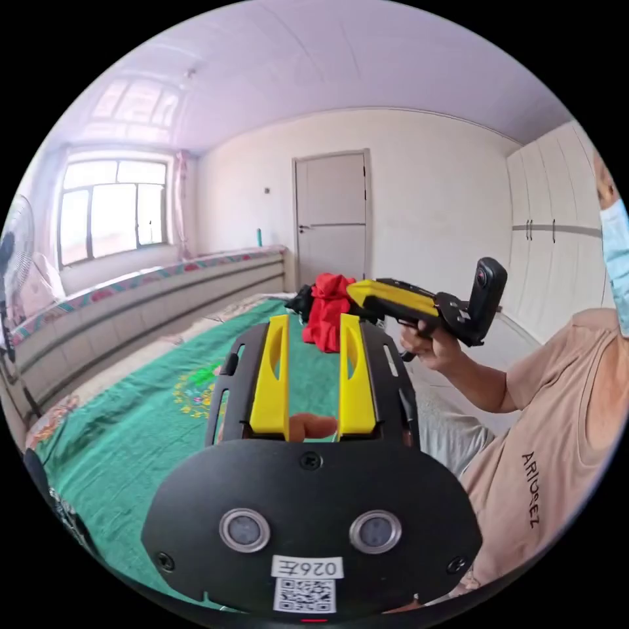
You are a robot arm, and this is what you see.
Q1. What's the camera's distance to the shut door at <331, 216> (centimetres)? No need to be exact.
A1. 297 centimetres

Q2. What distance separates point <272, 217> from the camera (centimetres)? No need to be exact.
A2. 325 centimetres

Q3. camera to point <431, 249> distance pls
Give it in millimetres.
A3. 2687 millimetres

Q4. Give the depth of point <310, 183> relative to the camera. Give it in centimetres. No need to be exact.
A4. 279 centimetres

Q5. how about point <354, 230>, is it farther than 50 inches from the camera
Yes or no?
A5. Yes

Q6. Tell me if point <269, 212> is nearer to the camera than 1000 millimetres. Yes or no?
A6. No

